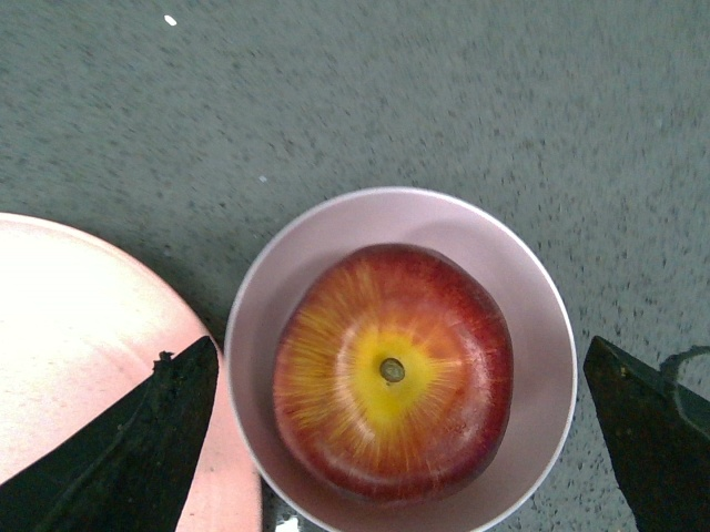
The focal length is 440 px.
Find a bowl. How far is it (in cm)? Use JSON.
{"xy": [521, 299], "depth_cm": 16.1}
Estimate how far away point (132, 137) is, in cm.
21.1
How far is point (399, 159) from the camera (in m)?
0.22
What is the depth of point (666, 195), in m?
0.22
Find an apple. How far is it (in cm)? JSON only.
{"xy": [392, 371], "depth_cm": 12.1}
